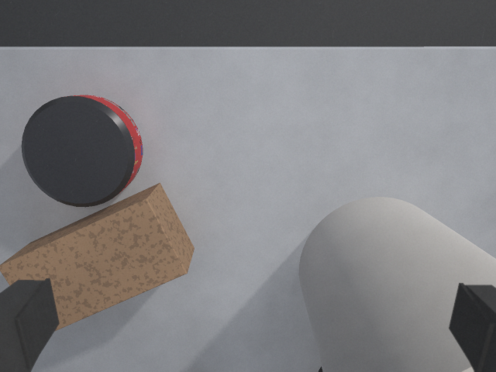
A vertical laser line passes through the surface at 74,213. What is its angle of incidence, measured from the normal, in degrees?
0 deg
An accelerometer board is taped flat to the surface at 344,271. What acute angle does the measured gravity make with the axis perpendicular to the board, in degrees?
89 deg
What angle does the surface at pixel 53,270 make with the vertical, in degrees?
90 deg
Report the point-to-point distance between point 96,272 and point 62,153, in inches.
4 inches
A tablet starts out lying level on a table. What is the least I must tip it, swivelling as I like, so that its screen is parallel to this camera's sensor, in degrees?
14 deg
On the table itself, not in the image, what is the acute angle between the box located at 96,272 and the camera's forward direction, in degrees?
68 deg
